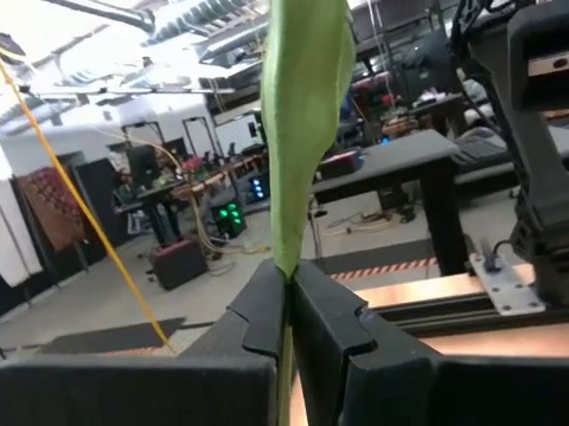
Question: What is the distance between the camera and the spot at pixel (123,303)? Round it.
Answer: about 3.9 m

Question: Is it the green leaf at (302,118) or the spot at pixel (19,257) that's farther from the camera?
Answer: the spot at pixel (19,257)

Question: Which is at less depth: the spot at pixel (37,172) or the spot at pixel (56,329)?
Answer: the spot at pixel (56,329)

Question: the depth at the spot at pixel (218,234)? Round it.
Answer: about 5.1 m

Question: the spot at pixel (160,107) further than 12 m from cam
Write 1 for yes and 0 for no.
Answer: 0

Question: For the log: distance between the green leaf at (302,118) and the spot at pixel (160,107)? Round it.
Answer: about 5.7 m

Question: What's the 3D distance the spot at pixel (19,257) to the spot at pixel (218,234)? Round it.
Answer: about 2.6 m

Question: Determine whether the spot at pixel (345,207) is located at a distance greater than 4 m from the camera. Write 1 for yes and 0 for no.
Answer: 1

